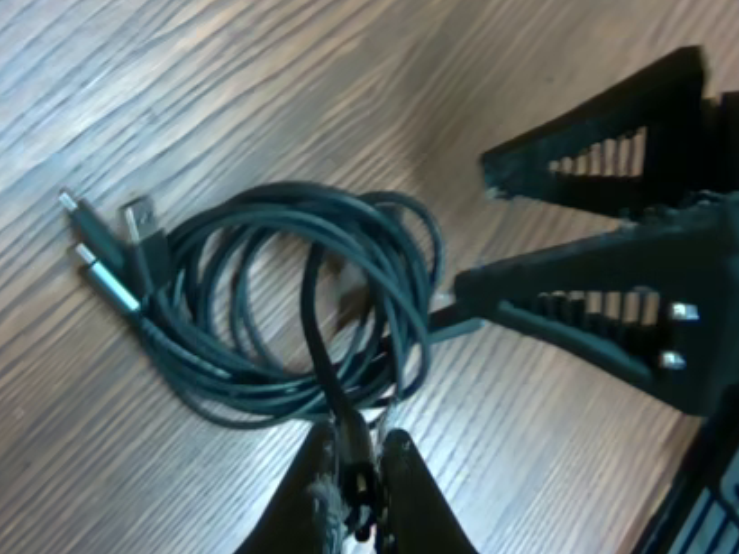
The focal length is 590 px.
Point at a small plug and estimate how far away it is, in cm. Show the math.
Location: (103, 280)
Opposite edges: (74, 248), (134, 313)
Size in pixels = sqrt((134 - 74)**2 + (313 - 248)**2) = 88 px
Real size ~ 3.3 cm
Distance = focal length * real size / size in pixels = 590 * 3.3 / 88 = 22.1 cm
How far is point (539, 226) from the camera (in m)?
0.310
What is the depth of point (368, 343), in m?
0.254
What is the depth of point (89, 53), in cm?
21.7
